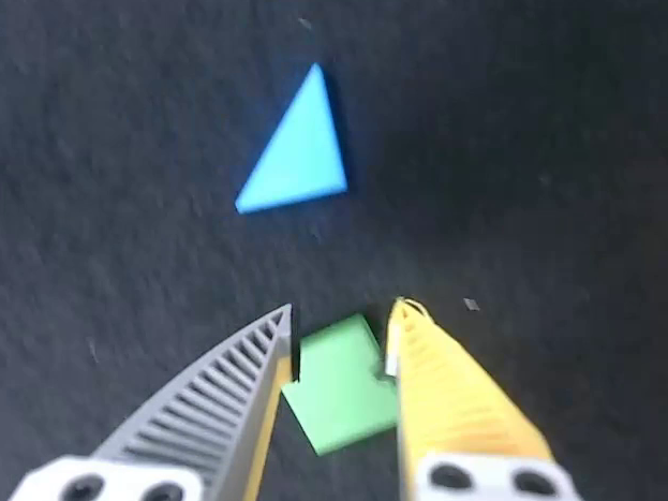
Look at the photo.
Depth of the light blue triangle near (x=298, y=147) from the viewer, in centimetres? 13.8 cm from the camera.
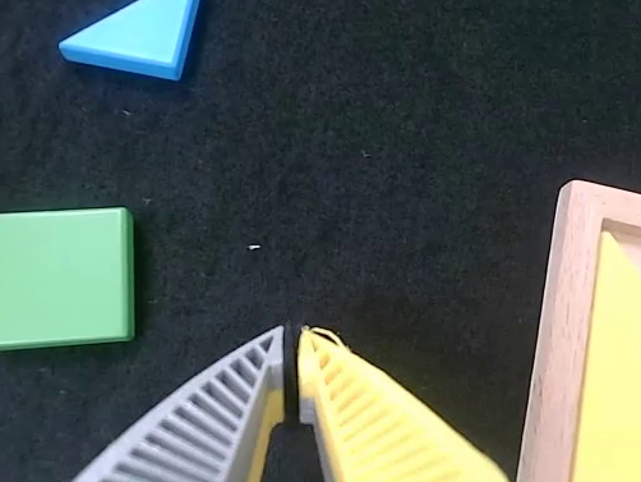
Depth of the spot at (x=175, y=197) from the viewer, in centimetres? 16.7 cm from the camera.
